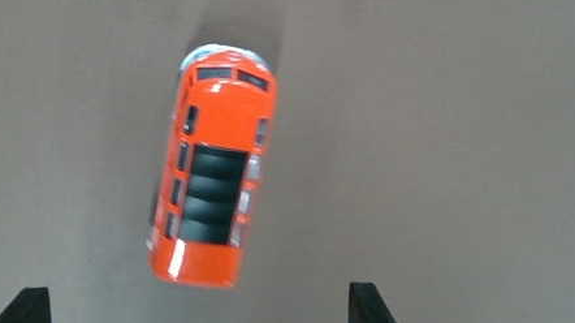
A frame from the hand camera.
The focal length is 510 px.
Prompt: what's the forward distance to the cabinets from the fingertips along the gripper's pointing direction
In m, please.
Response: Not visible

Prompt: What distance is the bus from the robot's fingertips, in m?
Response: Approx. 0.088 m

